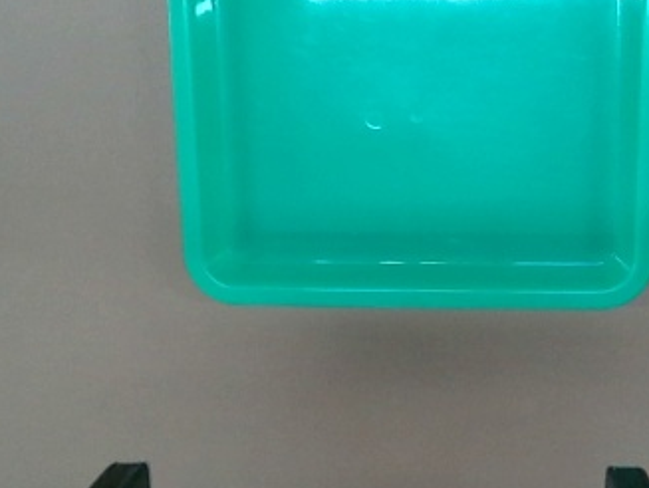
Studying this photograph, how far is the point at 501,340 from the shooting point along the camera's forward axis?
1.852 ft

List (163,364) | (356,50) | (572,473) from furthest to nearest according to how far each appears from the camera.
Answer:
(163,364) > (572,473) > (356,50)

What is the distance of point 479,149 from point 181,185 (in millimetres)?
210

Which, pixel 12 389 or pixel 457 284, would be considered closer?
pixel 457 284

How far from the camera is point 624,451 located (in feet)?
1.86

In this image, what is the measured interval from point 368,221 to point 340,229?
0.071 feet

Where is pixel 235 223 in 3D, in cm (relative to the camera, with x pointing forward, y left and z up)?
(58.2, 6.4, 1.6)

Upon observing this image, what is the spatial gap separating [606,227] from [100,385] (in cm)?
40.6

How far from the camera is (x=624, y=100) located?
503 millimetres

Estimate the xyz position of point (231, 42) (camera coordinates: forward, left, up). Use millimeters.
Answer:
(552, 65, 144)

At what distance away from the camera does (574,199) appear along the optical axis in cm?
52.9

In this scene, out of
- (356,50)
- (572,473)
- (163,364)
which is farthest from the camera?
(163,364)

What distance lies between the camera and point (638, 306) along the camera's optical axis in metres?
0.54

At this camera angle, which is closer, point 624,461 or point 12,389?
point 624,461

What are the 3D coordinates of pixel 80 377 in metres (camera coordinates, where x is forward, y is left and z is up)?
(0.637, 0.187, -0.103)

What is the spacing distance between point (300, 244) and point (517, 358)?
0.18 meters

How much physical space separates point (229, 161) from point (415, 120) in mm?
139

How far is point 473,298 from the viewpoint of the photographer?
53.5 centimetres

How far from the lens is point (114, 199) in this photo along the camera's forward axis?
597 mm

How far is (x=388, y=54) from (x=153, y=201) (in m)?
0.21

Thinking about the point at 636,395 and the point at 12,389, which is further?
the point at 12,389

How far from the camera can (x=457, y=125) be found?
0.53m

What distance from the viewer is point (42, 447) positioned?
0.66 m
